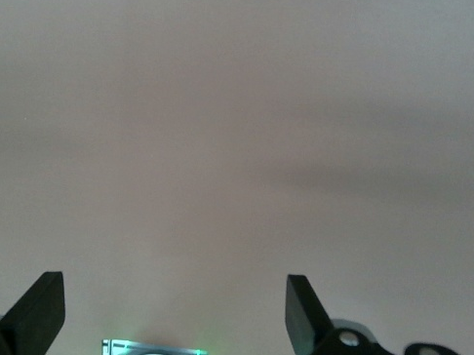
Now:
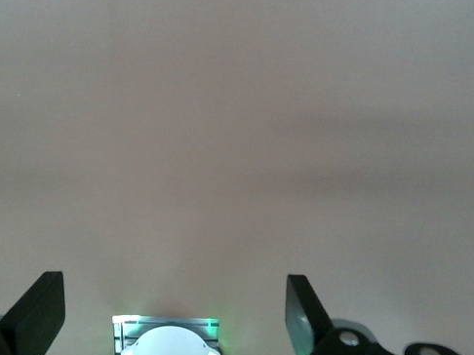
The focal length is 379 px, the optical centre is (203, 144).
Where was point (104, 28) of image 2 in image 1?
[115, 59]
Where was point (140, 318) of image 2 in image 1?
[130, 343]
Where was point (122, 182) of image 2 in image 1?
[121, 212]
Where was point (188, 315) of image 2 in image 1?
[178, 344]
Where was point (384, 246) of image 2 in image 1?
[381, 293]
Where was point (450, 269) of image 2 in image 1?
[444, 321]
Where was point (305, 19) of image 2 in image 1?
[322, 67]
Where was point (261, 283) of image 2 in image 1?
[254, 319]
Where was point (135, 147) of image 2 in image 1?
[137, 179]
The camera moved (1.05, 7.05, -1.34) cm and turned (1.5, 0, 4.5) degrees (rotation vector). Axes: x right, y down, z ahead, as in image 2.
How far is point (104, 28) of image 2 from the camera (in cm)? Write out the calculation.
Same point in image 1: (115, 59)
Lens distortion: small
Without the rotation = (115, 59) rotated by (-1.5, 0, -4.5) degrees = (109, 76)
Shift in y = 76 − 28 = 48 px
Pixels from centre = 76 − 144 = -68 px
Depth = (focal length × move down − pixels from centre × move ahead) / shift = (379 × 7.05 − (-68) × (-1.34)) / 48 = (2671.95 − 91.12) / 48 = 2580.83 / 48 = 53.8 cm
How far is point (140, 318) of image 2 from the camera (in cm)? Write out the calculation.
Same point in image 1: (130, 343)
Lens distortion: small
Without the rotation = (130, 343) rotated by (-1.5, 0, -4.5) degrees = (145, 361)
Shift in y = 361 − 318 = 43 px
Pixels from centre = 361 − 144 = 217 px
Depth = (focal length × move down − pixels from centre × move ahead) / shift = (379 × 7.05 − 217 × (-1.34)) / 43 = (2671.95 − (-290.78)) / 43 = 2962.73 / 43 = 68.9 cm
